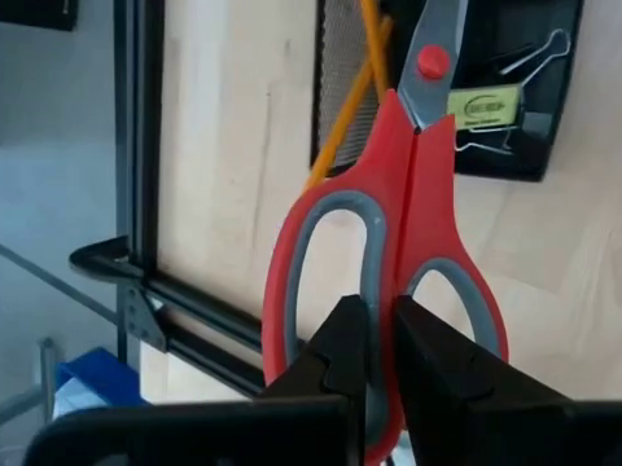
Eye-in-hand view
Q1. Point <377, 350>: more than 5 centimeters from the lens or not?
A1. Yes.

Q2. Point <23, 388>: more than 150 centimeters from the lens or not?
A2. Yes.

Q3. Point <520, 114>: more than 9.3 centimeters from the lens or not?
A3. Yes.

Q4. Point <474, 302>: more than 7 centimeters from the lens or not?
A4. Yes.

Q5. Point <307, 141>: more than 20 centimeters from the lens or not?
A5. Yes.

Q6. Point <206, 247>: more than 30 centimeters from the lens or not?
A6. Yes.

